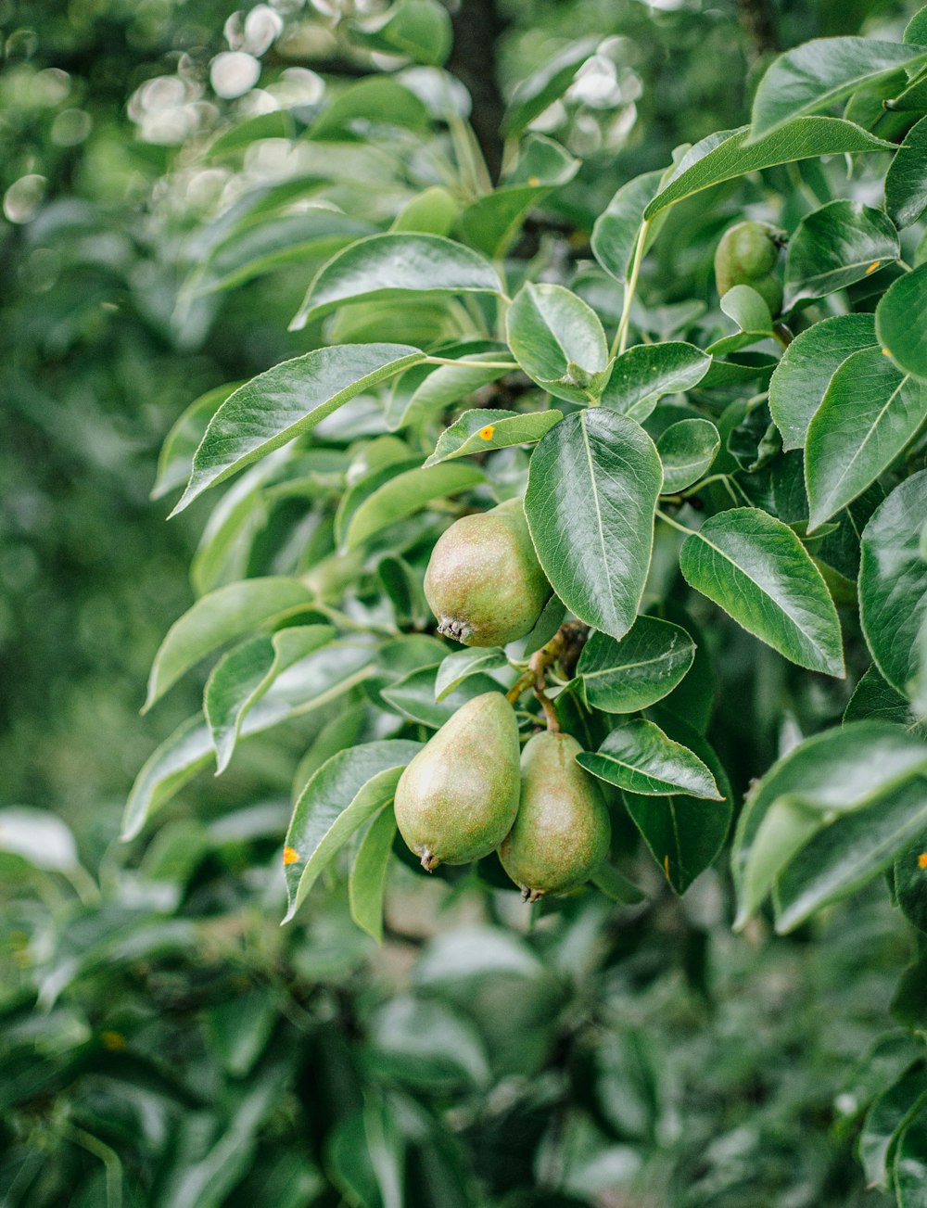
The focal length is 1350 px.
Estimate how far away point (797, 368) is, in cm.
45.1
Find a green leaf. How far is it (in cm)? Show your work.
Pixel: (289, 405)
Opposite edges: (171, 514), (408, 345)
Apparent span = √((408 - 171)² + (514 - 345)²) = 291 px
True span ≈ 10.0 cm
Distance from the camera = focal length × true span / apparent span = 1350 × 10.0 / 291 = 46.4 cm
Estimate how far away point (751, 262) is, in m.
0.532
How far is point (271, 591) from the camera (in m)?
0.594
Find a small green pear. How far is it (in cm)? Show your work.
Pixel: (462, 785)
Opposite edges: (426, 870), (501, 693)
Apparent span = √((501 - 426)² + (870 - 693)²) = 192 px
True span ≈ 6.4 cm
Distance from the camera = focal length × true span / apparent span = 1350 × 6.4 / 192 = 45.0 cm
